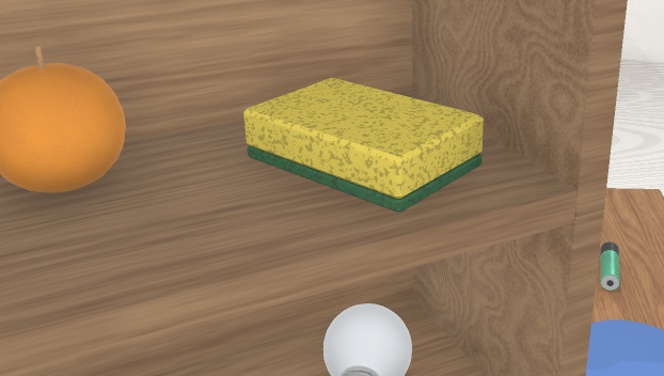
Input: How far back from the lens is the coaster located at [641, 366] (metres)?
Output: 0.487
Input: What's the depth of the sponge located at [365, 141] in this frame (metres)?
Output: 0.340
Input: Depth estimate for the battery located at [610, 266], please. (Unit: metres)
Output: 0.575
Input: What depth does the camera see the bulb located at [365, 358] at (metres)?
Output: 0.426
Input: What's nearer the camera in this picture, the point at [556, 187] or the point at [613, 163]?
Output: point at [556, 187]
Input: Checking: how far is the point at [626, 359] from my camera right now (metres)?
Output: 0.494
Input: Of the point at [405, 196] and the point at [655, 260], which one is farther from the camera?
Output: point at [655, 260]
